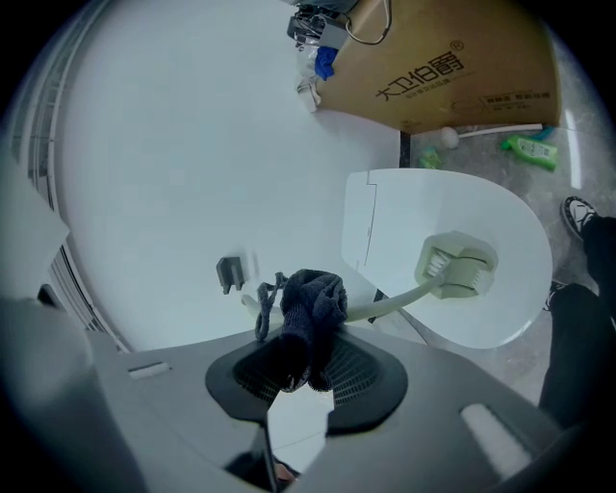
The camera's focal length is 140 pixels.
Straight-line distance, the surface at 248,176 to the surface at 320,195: 13.6 inches.
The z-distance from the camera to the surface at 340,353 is 3.0 inches.
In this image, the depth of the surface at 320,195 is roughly 26.8 inches.
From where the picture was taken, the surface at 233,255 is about 27.0 inches away.
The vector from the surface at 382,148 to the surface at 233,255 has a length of 38.5 inches.
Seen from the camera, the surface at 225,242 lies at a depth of 25.6 inches.
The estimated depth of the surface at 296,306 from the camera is 3.7 inches.
